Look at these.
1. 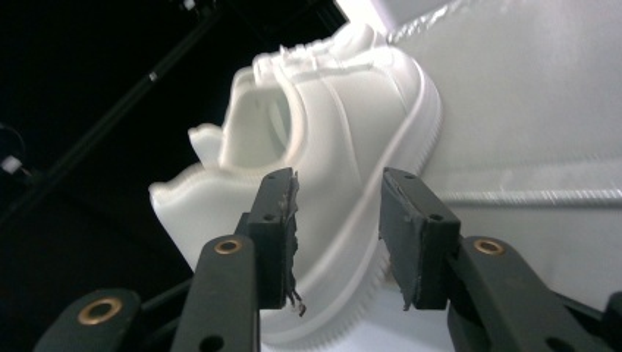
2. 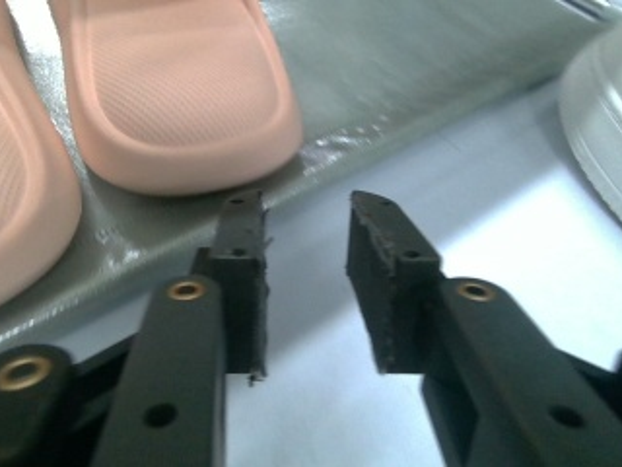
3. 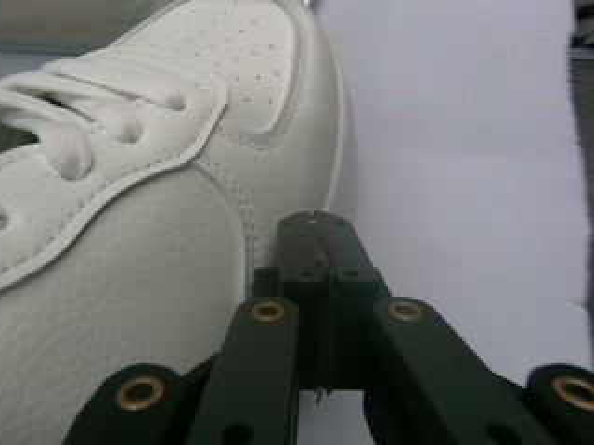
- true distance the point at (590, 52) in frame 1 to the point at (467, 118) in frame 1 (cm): 7.7
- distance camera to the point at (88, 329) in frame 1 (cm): 5.0
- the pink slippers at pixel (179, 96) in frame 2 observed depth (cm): 14.9
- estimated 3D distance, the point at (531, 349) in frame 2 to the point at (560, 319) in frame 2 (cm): 11.2
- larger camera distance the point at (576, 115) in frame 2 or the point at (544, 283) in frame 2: point at (576, 115) in frame 2
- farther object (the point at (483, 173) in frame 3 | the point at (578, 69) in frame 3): point at (578, 69) in frame 3
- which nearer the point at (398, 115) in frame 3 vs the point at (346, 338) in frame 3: point at (346, 338) in frame 3
